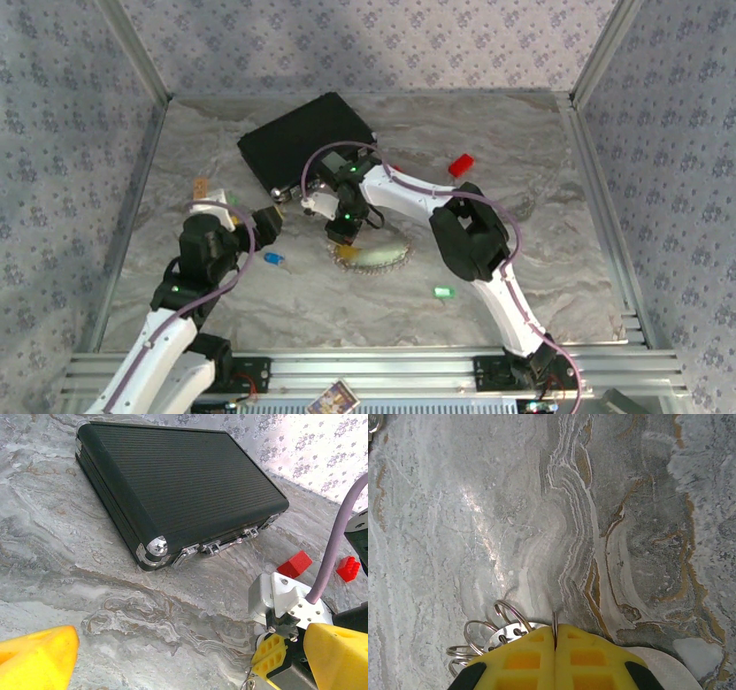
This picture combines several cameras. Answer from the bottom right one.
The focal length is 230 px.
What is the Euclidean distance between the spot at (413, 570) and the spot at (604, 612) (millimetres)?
100 mm.
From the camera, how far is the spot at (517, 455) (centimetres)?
9.6 cm.
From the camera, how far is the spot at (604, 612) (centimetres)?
10.0 cm.
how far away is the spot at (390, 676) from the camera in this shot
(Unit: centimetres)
13.7 cm.
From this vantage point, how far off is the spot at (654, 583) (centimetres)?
9.3 cm.
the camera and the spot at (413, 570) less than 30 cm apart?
Yes.
